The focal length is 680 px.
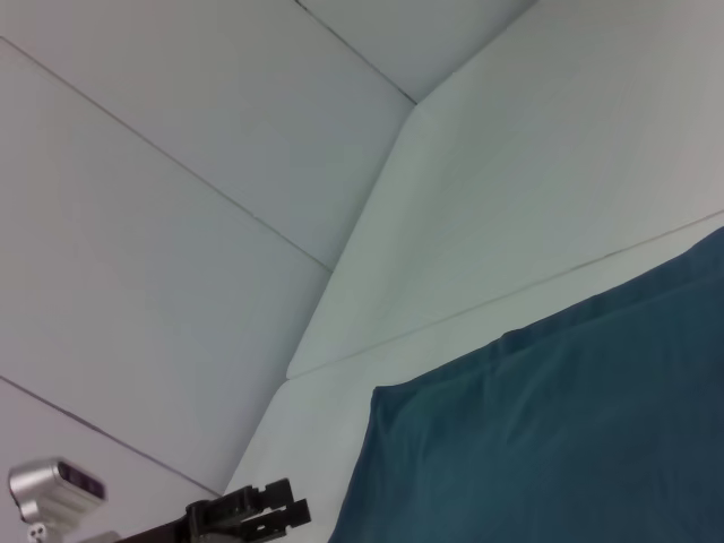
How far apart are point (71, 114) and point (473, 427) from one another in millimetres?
716

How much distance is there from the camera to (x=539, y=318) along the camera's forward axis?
0.538 meters

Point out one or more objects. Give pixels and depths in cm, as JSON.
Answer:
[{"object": "shirt", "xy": [565, 431], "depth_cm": 43.9}]

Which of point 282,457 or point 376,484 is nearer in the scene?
point 376,484

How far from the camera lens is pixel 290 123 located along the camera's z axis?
111.2 cm

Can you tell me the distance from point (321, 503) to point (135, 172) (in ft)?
1.812

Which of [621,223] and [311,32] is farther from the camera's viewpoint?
[311,32]

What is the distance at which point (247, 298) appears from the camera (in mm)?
1012

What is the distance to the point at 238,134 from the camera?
1060 millimetres

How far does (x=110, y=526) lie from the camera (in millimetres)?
852

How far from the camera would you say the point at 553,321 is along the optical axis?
519mm

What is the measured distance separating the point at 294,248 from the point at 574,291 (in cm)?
61.8

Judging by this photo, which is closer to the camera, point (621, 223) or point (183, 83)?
point (621, 223)

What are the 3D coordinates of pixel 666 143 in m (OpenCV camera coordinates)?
(0.231, -0.101, 0.536)

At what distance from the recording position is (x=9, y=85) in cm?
90.1

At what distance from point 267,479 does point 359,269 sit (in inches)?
12.67

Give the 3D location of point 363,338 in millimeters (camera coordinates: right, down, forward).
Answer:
(-7, 78, 817)

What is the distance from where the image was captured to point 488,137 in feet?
2.852
